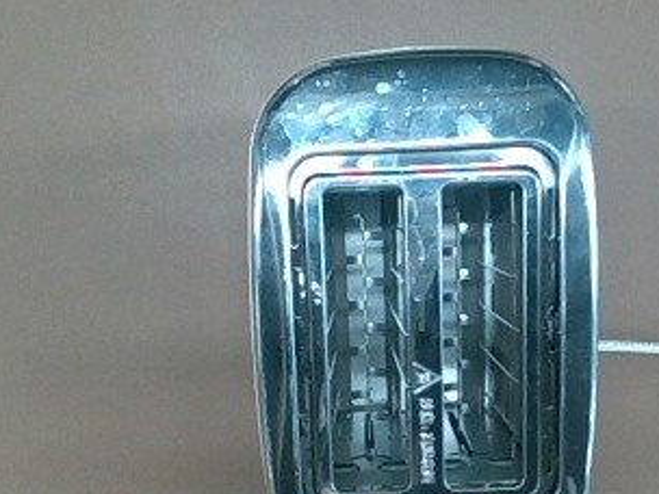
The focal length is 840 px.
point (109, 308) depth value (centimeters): 56
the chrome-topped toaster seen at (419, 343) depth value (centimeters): 38
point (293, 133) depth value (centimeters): 37
